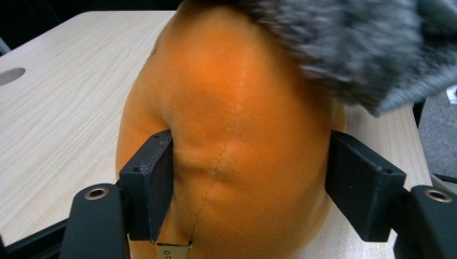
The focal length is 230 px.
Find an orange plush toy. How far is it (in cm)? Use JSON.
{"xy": [224, 89], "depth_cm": 7.1}
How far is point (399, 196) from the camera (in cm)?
6.8
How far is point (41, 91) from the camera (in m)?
0.305
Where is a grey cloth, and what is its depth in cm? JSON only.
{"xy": [351, 58], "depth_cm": 6.6}
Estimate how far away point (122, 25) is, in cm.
42.8
